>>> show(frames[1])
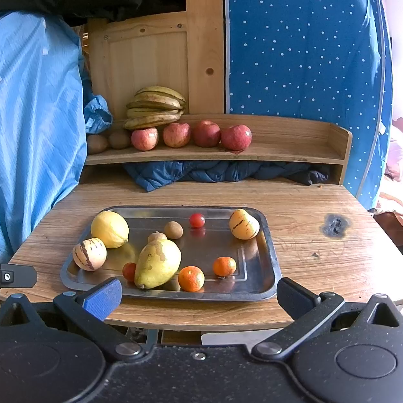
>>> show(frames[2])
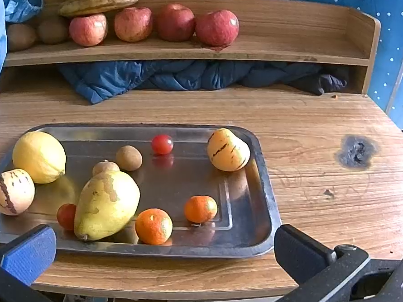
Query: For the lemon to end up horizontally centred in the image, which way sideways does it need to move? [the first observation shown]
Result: Right.
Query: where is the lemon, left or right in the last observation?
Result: Left.
